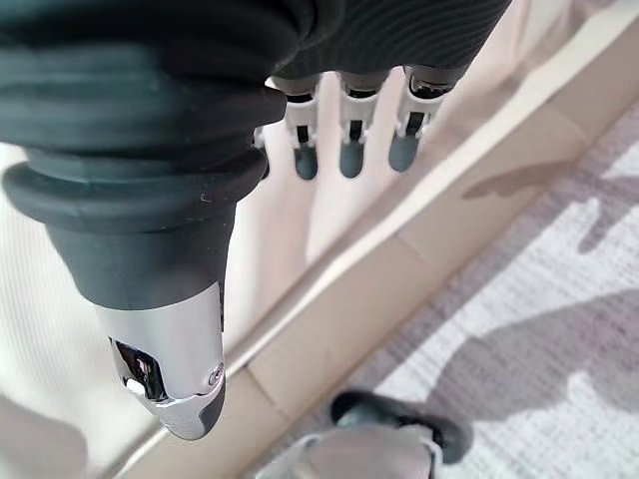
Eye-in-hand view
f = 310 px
Of pixel (x=112, y=420) and pixel (x=498, y=459), the one sitting further away is pixel (x=498, y=459).
In terms of distance to the camera, between pixel (x=471, y=375) and pixel (x=188, y=339) the larger belongs to pixel (x=471, y=375).
Checking pixel (x=554, y=228) against pixel (x=497, y=82), the one with less depth is pixel (x=497, y=82).
Looking through the camera, pixel (x=346, y=131) is about 16.2 centimeters away.
A string stretched from pixel (x=471, y=375) to pixel (x=498, y=459) would measure 11.3 centimeters.
